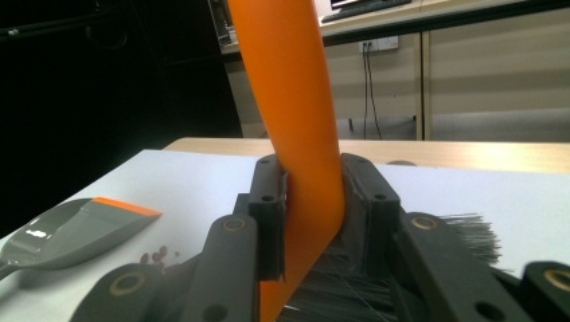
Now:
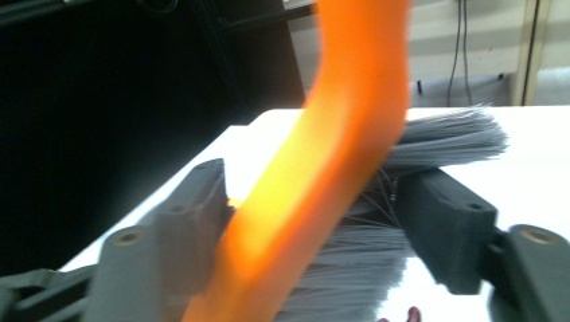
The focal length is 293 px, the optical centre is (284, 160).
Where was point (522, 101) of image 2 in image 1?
[422, 139]
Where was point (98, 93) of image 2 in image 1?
[38, 118]
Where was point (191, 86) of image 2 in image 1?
[136, 115]
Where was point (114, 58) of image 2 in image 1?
[59, 86]
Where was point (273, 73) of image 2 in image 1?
[213, 107]
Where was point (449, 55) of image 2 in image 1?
[362, 99]
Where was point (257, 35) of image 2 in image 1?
[198, 74]
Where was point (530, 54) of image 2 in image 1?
[422, 101]
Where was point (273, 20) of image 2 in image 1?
[212, 62]
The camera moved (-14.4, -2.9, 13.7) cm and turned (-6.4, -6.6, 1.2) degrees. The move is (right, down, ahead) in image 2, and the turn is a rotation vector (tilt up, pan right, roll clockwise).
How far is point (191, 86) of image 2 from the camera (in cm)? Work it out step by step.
Match in image 1: (136, 115)
Lens distortion: small
Corrected for the turn = (136, 115) rotated by (6.4, 6.6, -1.2) degrees = (172, 87)
Shift in x = 172 - 191 = -19 px
Pixels from centre = 172 - 284 = -112 px
Depth = (focal length * move right - pixels from centre * move ahead) / shift = (293 * (-14.4) - (-112) * 13.7) / (-19) = (-4219.2 - (-1534.4)) / (-19) = -2684.8 / (-19) = 141.3 cm
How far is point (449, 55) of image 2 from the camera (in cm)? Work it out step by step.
Match in image 1: (362, 99)
Lens distortion: small
Corrected for the turn = (362, 99) rotated by (6.4, 6.6, -1.2) degrees = (401, 59)
Shift in x = 401 - 449 = -48 px
Pixels from centre = 401 - 284 = 117 px
Depth = (focal length * move right - pixels from centre * move ahead) / shift = (293 * (-14.4) - 117 * 13.7) / (-48) = (-4219.2 - 1602.9) / (-48) = -5822.1 / (-48) = 121.3 cm
